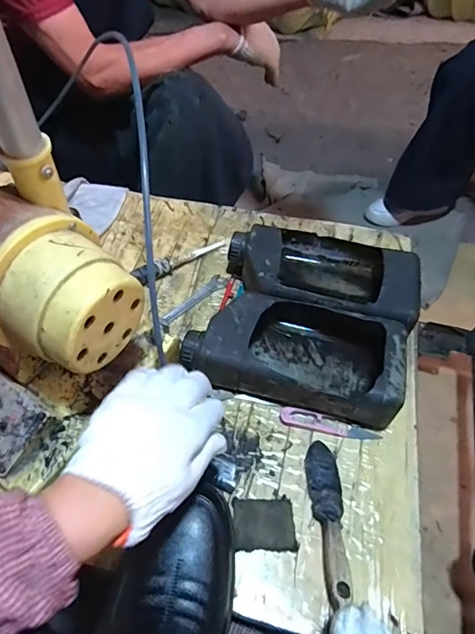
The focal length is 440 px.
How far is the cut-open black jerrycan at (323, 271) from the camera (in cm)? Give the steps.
Edges: (229, 247), (420, 296)
Actual span parallel to the image plane ≈ 24.2 cm
Span in the image = √((420 - 229)² + (296 - 247)²) = 197 px
Depth = focal length · actual span / span in the image = 440 · 24.2 / 197 = 54.1 cm
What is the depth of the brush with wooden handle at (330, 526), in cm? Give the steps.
Edges: (315, 440), (346, 603)
Actual span parallel to the image plane ≈ 14.9 cm
Span in the image = √((346 - 315)² + (603 - 440)²) = 166 px
Depth = focal length · actual span / span in the image = 440 · 14.9 / 166 = 39.5 cm
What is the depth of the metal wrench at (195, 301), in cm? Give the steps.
Edges: (161, 326), (225, 278)
Actual span parallel to the image plane ≈ 10.1 cm
Span in the image = √((225 - 161)² + (326 - 278)²) = 80 px
Depth = focal length · actual span / span in the image = 440 · 10.1 / 80 = 55.5 cm
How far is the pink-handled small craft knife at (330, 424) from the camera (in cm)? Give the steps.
Edges: (279, 414), (381, 437)
Actual span parallel to the image plane ≈ 11.0 cm
Span in the image = √((381 - 279)² + (437 - 414)²) = 105 px
Depth = focal length · actual span / span in the image = 440 · 11.0 / 105 = 46.1 cm
